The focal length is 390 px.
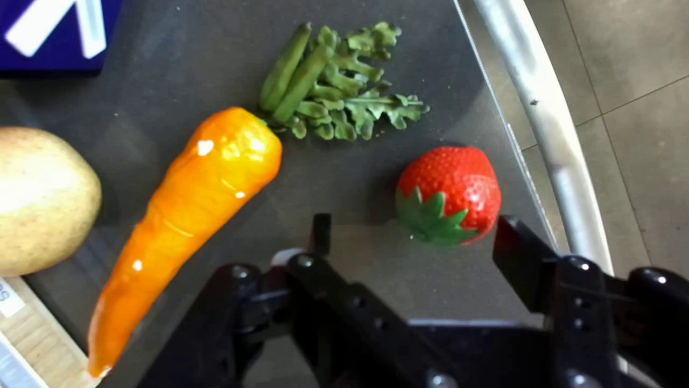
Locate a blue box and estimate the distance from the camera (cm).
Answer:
[56,64], 15.6 cm

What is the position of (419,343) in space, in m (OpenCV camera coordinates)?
(0.015, 0.029, 0.078)

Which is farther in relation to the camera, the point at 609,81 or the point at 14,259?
the point at 609,81

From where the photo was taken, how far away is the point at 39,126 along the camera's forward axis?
20.8 cm

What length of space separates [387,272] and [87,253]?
0.174 m

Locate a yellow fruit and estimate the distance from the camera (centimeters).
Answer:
(43,200), 16.8 centimeters

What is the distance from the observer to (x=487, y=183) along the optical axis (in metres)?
0.164

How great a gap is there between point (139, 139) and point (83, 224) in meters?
0.050

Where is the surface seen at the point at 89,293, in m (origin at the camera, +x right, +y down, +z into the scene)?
(-0.154, 0.059, 0.238)

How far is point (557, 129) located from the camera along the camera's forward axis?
0.873ft

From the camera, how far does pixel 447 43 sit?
0.181m

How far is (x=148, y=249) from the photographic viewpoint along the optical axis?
6.67 inches

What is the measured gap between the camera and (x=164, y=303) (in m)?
0.236

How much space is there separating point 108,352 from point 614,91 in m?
1.133

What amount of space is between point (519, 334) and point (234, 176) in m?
0.122

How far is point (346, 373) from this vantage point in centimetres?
8.3

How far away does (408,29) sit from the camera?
0.181 metres

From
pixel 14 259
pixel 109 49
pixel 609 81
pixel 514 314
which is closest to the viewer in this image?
pixel 14 259

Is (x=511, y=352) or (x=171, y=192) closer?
(x=511, y=352)
